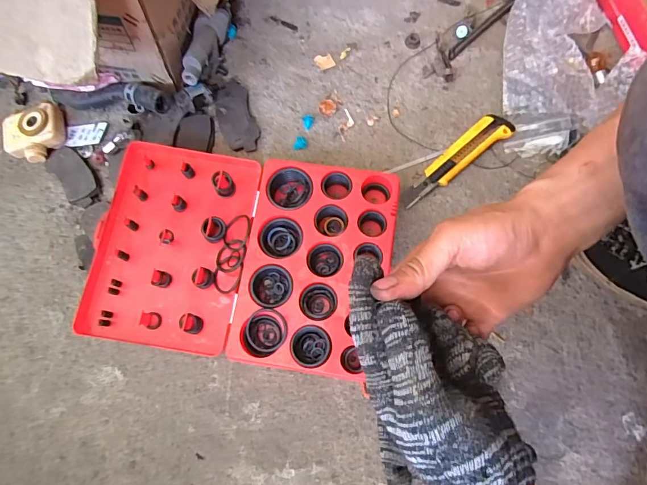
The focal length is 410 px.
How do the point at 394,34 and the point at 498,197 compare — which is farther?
the point at 394,34

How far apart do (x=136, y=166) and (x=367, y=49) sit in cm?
35.0

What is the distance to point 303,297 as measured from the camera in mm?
448

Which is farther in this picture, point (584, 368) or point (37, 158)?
point (37, 158)

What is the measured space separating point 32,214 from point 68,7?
295mm

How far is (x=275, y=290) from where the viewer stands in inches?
18.56

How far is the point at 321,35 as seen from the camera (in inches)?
23.43

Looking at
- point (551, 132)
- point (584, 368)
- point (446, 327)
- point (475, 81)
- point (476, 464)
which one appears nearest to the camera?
point (476, 464)

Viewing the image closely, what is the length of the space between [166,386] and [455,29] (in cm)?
59.5

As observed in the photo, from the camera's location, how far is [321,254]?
49.1cm

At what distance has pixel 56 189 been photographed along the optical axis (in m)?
0.543

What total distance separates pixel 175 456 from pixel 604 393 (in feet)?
1.517

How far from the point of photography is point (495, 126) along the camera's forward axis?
20.53 inches

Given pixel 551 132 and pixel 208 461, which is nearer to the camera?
pixel 208 461

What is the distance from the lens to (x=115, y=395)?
472 millimetres

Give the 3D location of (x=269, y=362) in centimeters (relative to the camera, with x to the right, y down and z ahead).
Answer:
(-5.6, 12.3, 42.6)

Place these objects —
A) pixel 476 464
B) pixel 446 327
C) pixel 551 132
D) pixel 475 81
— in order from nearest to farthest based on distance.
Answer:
pixel 476 464, pixel 446 327, pixel 551 132, pixel 475 81

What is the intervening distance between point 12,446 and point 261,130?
466mm

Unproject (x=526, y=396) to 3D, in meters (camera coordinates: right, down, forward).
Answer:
(0.215, 0.163, 0.439)

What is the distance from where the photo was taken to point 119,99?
0.546 m

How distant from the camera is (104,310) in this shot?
0.460m

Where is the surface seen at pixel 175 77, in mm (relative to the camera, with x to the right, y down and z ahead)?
(-190, -213, 534)

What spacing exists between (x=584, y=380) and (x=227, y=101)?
53.4 centimetres
